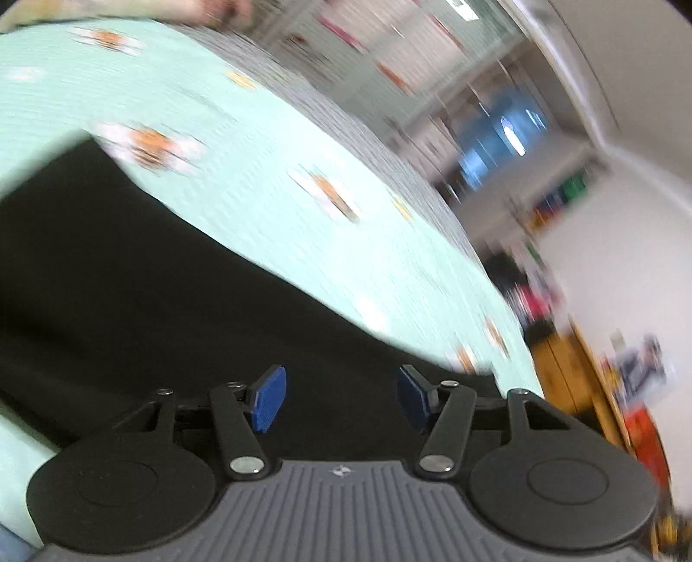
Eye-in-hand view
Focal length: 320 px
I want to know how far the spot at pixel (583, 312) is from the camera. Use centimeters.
171.2 cm
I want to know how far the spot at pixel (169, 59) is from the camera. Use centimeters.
44.5 cm
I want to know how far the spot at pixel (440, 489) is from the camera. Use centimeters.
5.2 cm
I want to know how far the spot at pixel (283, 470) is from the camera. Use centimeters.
5.9 cm
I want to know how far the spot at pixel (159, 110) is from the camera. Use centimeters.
32.5 cm
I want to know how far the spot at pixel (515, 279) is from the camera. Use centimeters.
189.1 cm
